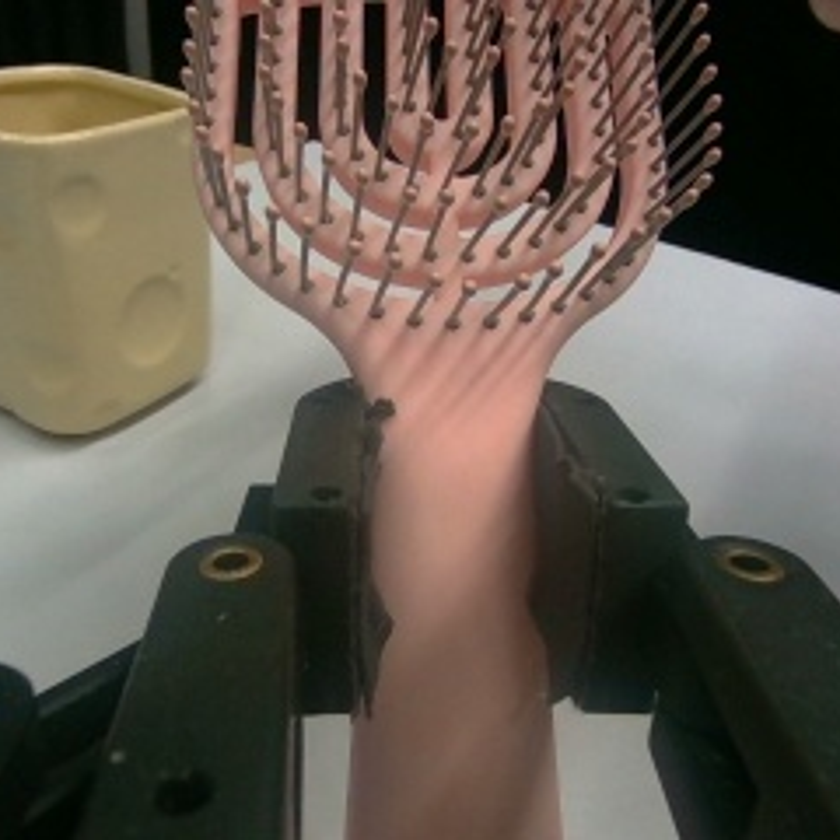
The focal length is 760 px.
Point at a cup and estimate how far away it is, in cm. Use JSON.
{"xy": [36, 148], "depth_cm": 21.2}
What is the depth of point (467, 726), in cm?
9.2
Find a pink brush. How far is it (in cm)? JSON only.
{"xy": [407, 239], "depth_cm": 10.0}
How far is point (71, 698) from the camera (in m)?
0.066
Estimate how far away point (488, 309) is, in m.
0.098
